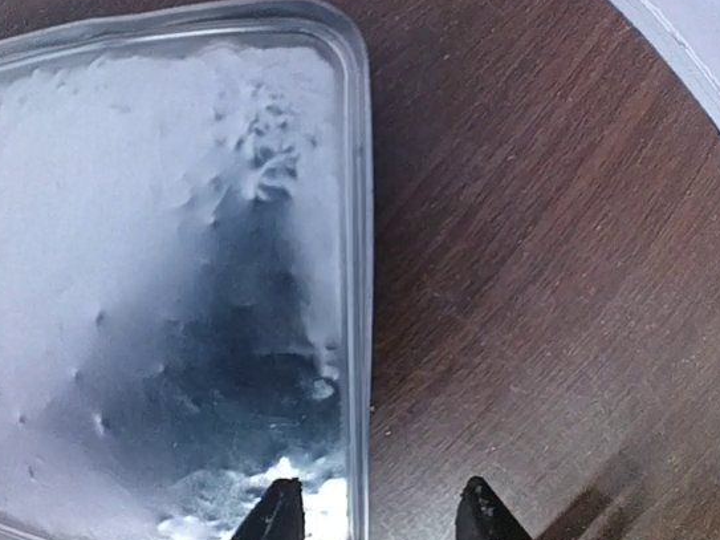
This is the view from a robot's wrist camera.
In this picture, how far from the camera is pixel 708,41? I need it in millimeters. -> Roughly 146 mm
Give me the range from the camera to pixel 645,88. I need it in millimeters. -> Roughly 123 mm
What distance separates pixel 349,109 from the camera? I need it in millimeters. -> Roughly 119 mm
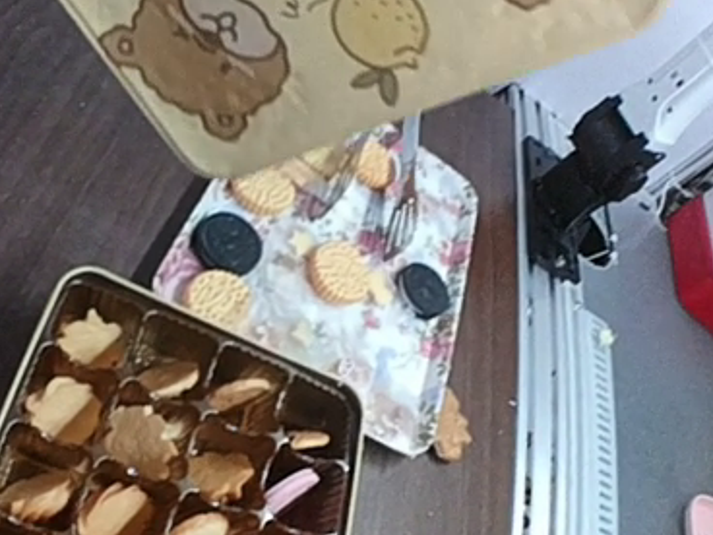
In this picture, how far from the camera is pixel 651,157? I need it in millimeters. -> Roughly 573 mm
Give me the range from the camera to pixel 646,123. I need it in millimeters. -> Roughly 566 mm
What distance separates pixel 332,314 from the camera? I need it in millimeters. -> Roughly 447 mm
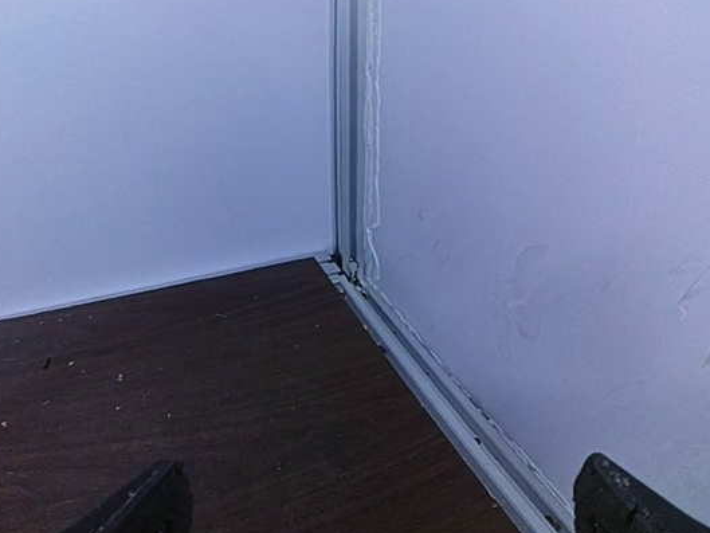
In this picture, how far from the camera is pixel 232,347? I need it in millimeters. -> Roughly 381 mm
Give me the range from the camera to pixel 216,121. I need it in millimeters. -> Roughly 434 mm
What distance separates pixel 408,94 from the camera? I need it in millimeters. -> Roughly 386 mm
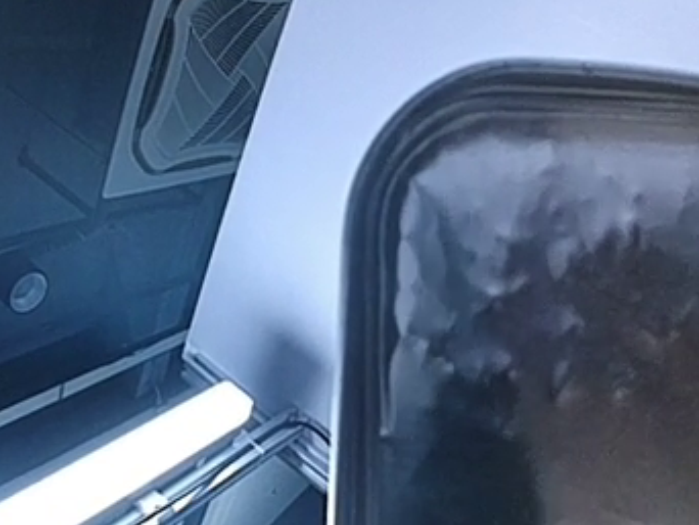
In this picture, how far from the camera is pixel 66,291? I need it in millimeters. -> Roughly 2878 mm
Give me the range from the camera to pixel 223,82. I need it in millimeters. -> Roughly 2472 mm
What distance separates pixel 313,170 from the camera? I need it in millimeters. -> Roughly 755 mm
